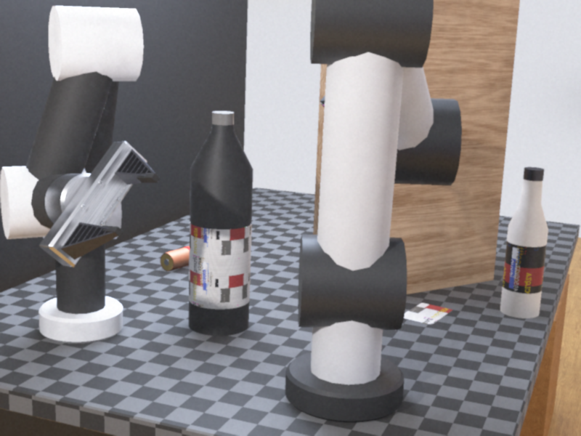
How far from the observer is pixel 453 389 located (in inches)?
42.82

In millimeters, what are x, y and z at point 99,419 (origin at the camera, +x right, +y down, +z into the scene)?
(-219, 231, 999)

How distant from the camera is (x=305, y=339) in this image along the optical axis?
1234 millimetres

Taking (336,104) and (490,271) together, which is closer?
(336,104)

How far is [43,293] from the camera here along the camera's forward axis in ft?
4.543

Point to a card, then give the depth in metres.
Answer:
(426, 313), 1.361 metres

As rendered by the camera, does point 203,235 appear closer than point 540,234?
Yes

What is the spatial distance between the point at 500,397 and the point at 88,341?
547mm

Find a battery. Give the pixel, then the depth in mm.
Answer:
(175, 259), 1521 mm

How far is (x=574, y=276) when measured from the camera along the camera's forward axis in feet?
14.870

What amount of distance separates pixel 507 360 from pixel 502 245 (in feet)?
2.111

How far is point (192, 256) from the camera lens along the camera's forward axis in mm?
1228

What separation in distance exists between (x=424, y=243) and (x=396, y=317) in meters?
0.489

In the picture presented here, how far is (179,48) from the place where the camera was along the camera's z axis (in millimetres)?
1913

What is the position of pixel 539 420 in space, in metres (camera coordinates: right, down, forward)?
(0.709, 0.576, 2.487)

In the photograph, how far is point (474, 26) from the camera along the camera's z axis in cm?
140.7

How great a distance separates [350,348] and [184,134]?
1.086 metres

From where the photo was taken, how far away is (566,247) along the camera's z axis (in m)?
1.803

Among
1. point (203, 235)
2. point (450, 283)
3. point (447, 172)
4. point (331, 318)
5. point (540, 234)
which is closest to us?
point (331, 318)
